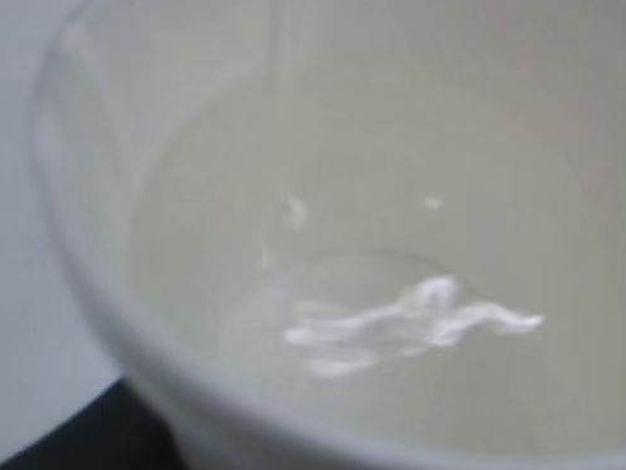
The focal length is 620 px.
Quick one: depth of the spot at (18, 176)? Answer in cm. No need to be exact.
approx. 35 cm
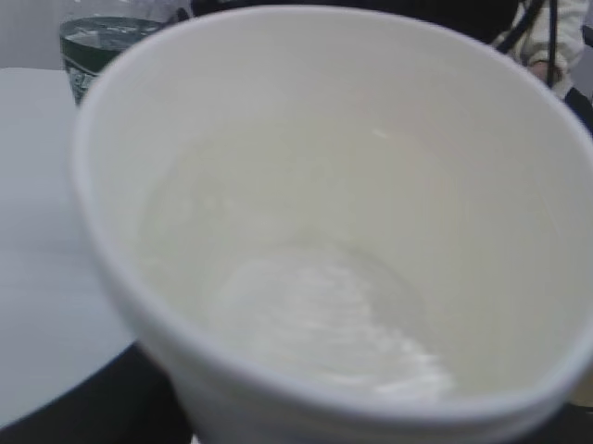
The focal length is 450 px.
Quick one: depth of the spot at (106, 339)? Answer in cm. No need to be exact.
approx. 29 cm
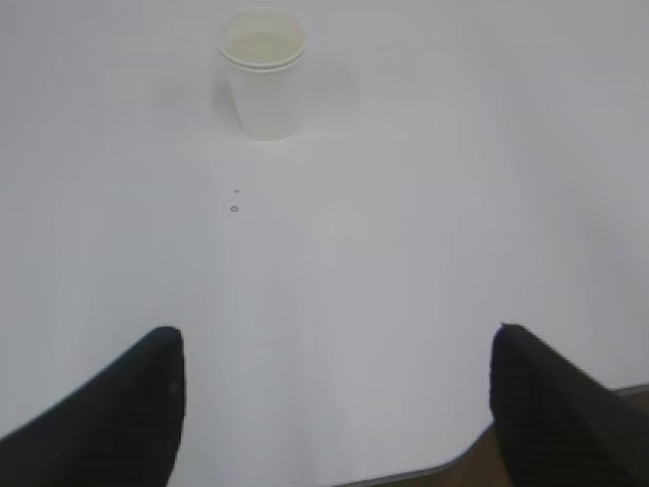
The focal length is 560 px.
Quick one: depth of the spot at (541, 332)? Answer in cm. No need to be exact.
approx. 39 cm
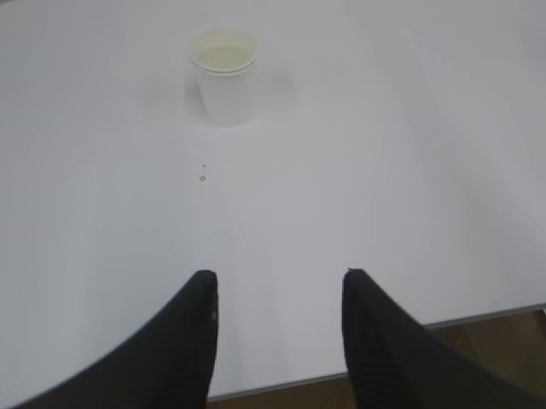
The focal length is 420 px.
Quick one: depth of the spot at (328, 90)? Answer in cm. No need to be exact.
approx. 53 cm
